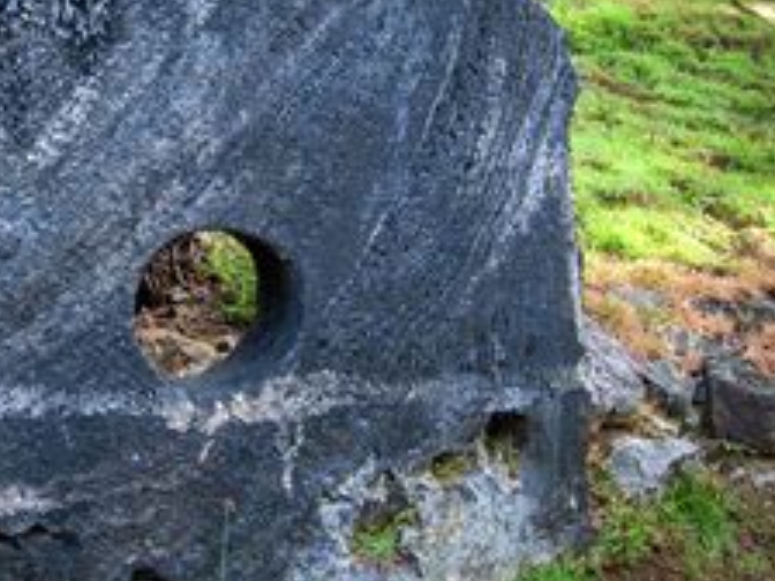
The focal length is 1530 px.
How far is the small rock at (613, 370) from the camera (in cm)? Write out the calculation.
Endpoints: (589, 318), (621, 422)
Actual size ≈ 32.5 cm
Size in the image = √((621 − 589)² + (422 − 318)²) = 109 px
Distance from the camera = focal length × actual size ÷ size in the image = 1530 × 32.5 ÷ 109 = 456.2 cm
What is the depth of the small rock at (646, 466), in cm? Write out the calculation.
Endpoints: (607, 453), (701, 456)
Actual size ≈ 27.5 cm
Size in the image = √((701 − 607)² + (456 − 453)²) = 94 px
Distance from the camera = focal length × actual size ÷ size in the image = 1530 × 27.5 ÷ 94 = 447.6 cm
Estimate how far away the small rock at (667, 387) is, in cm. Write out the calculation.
Endpoints: (638, 367), (696, 408)
Actual size ≈ 21.6 cm
Size in the image = √((696 − 638)² + (408 − 367)²) = 71 px
Distance from the camera = focal length × actual size ÷ size in the image = 1530 × 21.6 ÷ 71 = 465.5 cm
